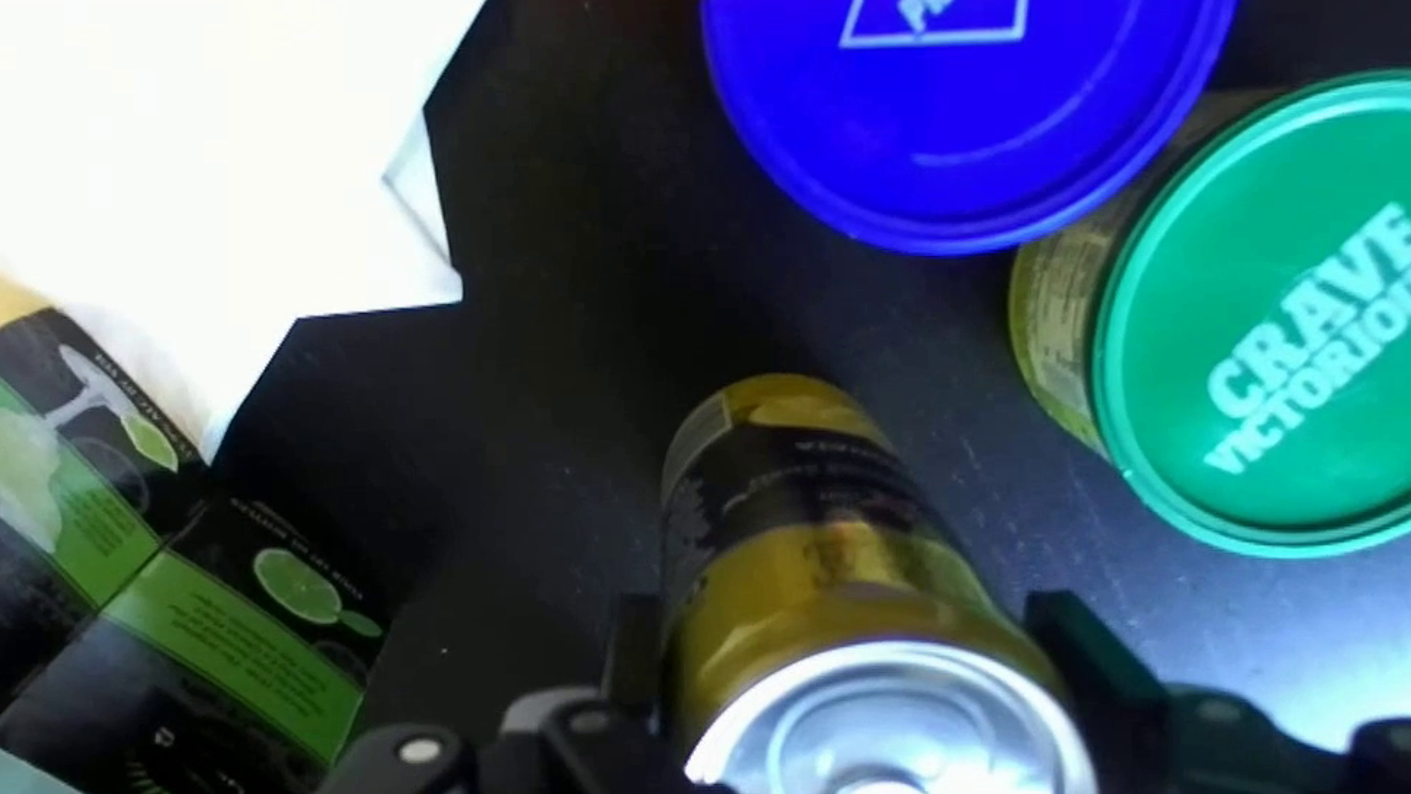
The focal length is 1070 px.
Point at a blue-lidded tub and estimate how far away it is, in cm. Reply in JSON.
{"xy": [981, 117], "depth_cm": 18.3}
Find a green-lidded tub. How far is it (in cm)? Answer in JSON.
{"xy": [1330, 322], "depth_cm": 19.6}
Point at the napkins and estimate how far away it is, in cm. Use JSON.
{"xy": [150, 162], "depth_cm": 23.9}
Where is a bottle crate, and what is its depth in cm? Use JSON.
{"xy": [224, 626], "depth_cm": 23.0}
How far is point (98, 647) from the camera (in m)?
0.198
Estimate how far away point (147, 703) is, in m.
0.199
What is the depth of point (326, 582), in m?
0.270
